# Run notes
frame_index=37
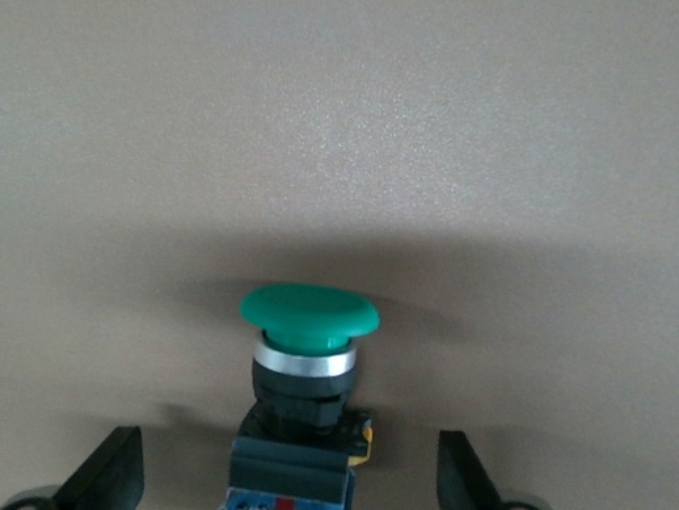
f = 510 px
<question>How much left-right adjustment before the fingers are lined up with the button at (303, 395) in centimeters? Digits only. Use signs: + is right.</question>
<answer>0.4</answer>
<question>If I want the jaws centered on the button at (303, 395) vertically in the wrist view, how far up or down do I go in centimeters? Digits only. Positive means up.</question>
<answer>2.6</answer>
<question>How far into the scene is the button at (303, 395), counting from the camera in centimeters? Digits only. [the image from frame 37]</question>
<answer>13.6</answer>
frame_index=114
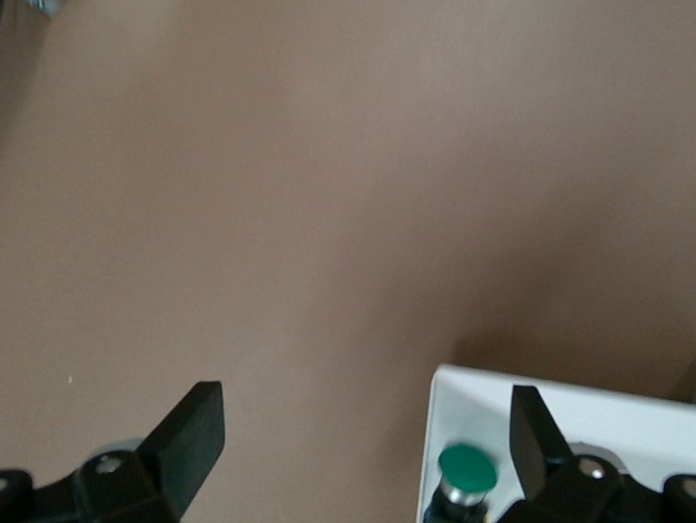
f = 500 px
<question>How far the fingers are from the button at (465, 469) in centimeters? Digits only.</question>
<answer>19.1</answer>
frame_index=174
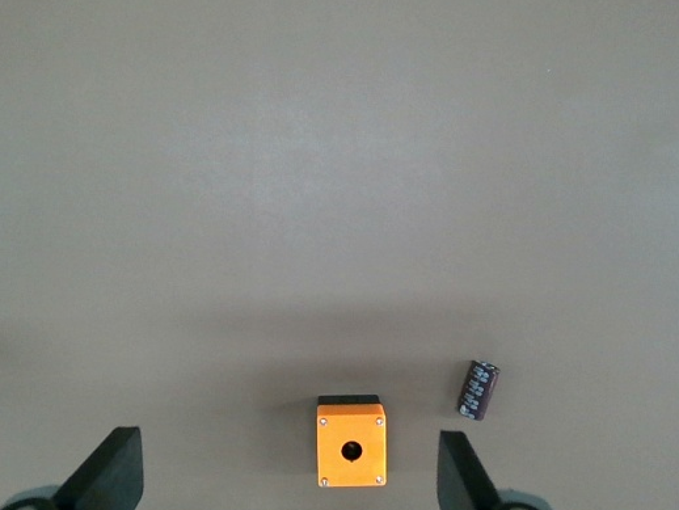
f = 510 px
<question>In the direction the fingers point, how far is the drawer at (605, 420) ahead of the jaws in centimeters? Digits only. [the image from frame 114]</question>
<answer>11.8</answer>
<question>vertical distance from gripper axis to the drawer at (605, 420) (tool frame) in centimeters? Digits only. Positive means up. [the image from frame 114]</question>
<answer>-7.4</answer>
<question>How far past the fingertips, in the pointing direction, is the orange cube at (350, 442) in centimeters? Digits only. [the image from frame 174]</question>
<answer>36.3</answer>
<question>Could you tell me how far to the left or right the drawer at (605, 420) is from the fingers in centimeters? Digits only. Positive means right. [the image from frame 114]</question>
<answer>13.1</answer>
